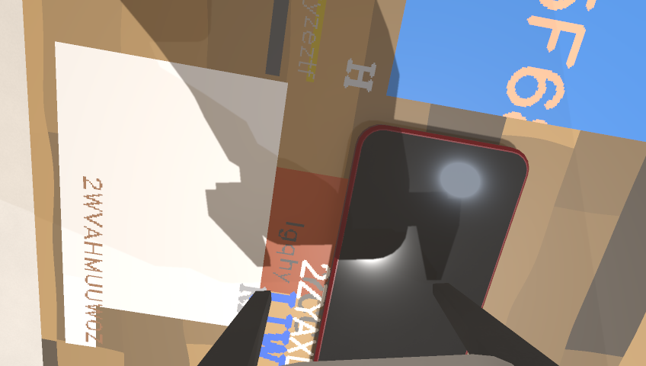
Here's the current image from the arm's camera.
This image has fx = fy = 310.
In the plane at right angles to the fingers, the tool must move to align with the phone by 28 mm to the right and 22 mm up.
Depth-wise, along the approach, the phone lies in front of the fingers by 5 mm.
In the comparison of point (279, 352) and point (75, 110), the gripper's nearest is point (279, 352).
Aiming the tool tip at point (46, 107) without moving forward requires 132 mm to the left and 80 mm up.
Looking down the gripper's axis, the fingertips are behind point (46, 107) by 15 mm.
